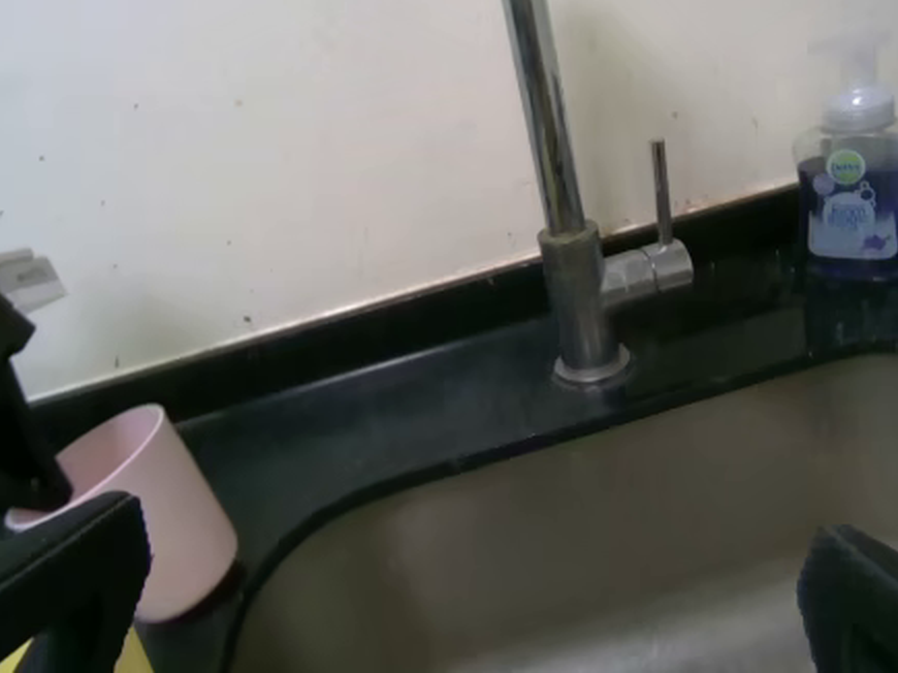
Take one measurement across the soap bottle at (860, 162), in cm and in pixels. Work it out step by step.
Physical size ~ 17.2 cm
Opposite edges: (860, 36), (860, 279)
Apparent size = 279 - 36 = 243 px
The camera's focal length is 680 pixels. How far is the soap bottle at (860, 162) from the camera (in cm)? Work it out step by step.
Depth = focal length * physical size / apparent size = 680 * 17.2 / 243 = 48.1 cm
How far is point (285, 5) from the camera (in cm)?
44.3
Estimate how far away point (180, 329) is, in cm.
50.5
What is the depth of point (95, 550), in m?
0.09
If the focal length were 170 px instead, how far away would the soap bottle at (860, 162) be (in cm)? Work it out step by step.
Depth = focal length * physical size / apparent size = 170 * 17.2 / 243 = 12.0 cm
